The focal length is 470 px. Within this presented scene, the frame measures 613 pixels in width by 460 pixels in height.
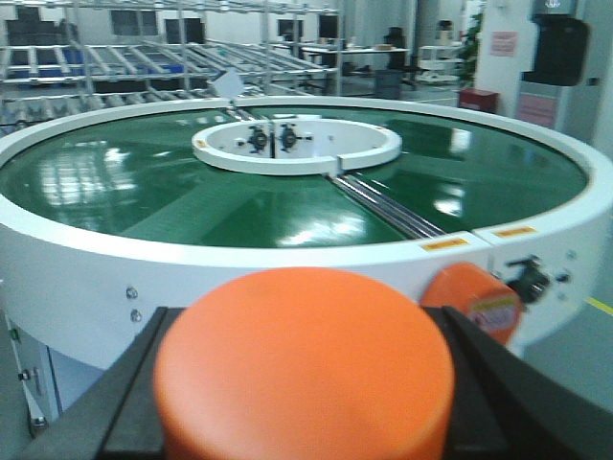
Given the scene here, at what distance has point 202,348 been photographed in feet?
0.279

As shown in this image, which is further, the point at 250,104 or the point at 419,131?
the point at 250,104

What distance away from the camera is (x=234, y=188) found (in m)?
1.102

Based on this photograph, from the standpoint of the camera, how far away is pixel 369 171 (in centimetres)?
125.3

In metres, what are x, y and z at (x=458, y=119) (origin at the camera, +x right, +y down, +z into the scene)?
(0.615, -0.383, 1.907)

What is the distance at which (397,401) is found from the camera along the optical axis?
7.7cm

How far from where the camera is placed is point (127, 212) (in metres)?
0.956

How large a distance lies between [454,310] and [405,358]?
5.3 cm

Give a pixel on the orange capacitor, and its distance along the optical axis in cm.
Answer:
[305, 359], 8.1 cm

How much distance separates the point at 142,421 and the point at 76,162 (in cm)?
133.9

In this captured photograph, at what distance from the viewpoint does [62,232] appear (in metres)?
0.771

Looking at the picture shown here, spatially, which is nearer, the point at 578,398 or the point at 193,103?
the point at 578,398

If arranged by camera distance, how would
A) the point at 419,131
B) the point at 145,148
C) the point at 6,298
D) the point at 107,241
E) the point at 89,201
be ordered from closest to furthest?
the point at 107,241 → the point at 6,298 → the point at 89,201 → the point at 145,148 → the point at 419,131

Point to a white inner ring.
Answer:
(298, 146)

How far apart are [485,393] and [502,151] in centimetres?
148.2

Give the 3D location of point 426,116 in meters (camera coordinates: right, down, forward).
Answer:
(0.507, -0.410, 1.980)

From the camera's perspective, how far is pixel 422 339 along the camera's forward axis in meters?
0.089

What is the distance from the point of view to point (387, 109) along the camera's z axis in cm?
209.5

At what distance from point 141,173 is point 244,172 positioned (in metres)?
0.260
